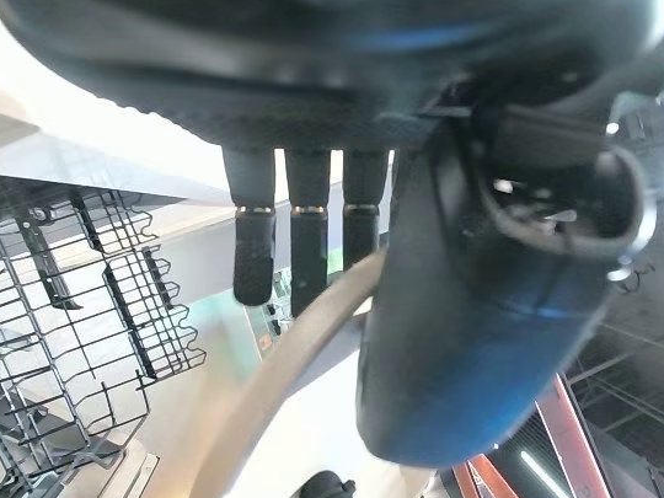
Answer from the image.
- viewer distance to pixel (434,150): 0.059 m
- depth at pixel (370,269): 0.109 m
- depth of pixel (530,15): 0.046 m
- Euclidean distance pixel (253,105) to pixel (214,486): 0.114 m
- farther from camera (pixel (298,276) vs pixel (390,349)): pixel (298,276)
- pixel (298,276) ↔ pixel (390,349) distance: 0.069 m
